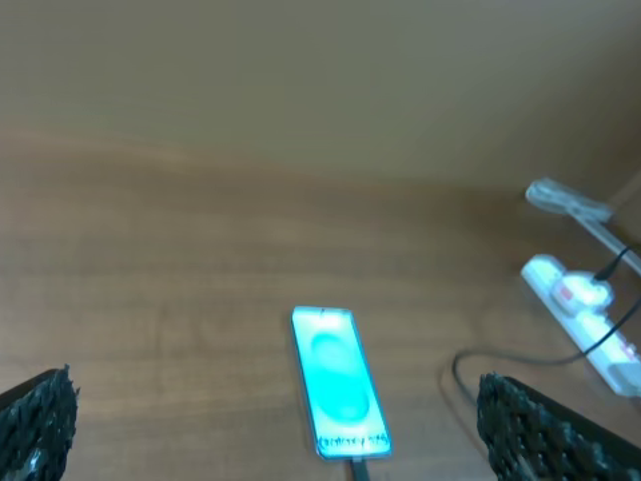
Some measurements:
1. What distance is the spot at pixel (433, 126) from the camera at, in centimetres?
That's 71.7 centimetres.
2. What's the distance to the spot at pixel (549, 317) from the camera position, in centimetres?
Looks like 61.6 centimetres.
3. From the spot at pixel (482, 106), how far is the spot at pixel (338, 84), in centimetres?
Close to 25.7 centimetres.
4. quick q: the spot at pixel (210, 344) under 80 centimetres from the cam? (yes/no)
yes
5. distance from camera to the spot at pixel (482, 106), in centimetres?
Its depth is about 71.6 centimetres.
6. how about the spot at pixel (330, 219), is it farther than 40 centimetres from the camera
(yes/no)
yes
